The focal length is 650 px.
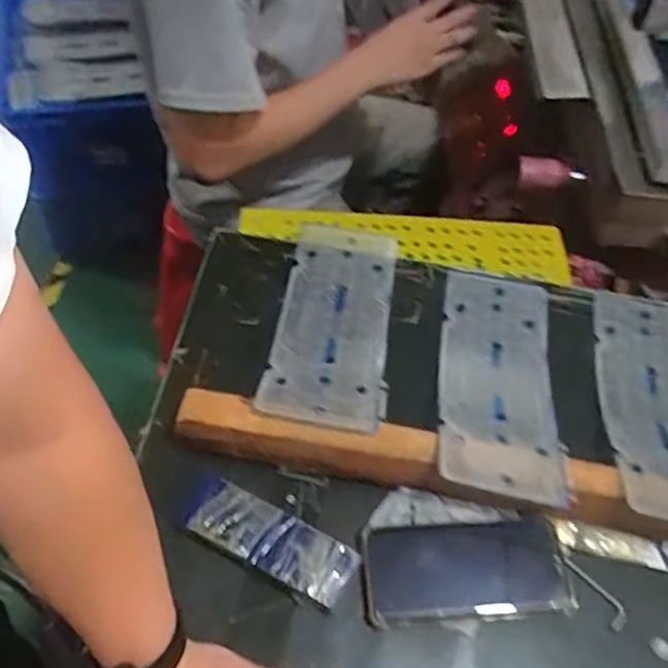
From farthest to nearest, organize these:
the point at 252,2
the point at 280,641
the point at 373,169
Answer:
the point at 373,169 > the point at 252,2 > the point at 280,641

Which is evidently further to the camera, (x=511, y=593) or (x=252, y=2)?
(x=252, y=2)

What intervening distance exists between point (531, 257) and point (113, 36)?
1.219 meters

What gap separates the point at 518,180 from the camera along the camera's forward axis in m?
0.914

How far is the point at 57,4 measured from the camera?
5.061ft

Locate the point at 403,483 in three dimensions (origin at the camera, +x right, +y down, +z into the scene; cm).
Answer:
(5.9, 12.6, 55.0)

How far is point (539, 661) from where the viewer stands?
0.484 metres

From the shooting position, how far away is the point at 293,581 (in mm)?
496

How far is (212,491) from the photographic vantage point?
53.4 cm

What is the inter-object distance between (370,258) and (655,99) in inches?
15.84

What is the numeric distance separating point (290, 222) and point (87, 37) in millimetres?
1102

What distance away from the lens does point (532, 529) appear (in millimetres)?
535

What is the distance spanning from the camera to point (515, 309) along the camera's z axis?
2.248ft

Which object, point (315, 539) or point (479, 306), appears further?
point (479, 306)

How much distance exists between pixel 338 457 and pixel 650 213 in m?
0.473

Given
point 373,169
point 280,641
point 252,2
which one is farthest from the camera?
point 373,169

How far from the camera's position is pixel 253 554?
500mm

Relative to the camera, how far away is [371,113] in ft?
4.232

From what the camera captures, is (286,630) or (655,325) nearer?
(286,630)

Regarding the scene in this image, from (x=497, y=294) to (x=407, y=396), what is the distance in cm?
14.5

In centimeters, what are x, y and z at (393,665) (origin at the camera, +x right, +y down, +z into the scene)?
(4.4, 24.5, 48.3)

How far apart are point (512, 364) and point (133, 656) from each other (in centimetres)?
41.9

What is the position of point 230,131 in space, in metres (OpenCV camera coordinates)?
(-0.128, -0.251, 0.811)
